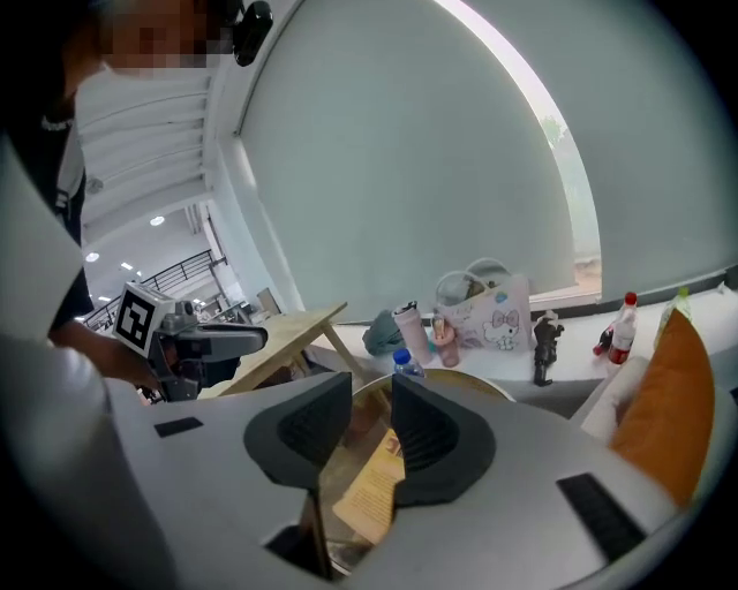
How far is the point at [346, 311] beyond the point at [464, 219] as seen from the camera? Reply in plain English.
I'd say 0.692 meters.

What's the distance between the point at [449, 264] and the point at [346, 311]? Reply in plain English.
I get 0.801 meters.

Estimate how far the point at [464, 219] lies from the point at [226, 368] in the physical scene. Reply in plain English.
Roughly 0.733 meters in a straight line.

